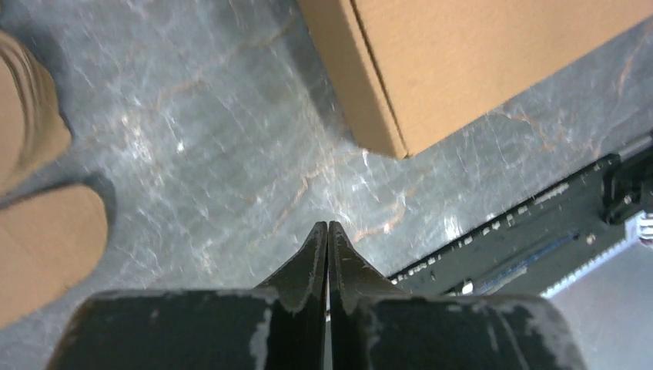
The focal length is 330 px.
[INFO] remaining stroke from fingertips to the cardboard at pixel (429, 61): 77 millimetres
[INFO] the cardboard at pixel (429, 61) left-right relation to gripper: right
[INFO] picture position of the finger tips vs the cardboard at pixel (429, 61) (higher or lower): lower
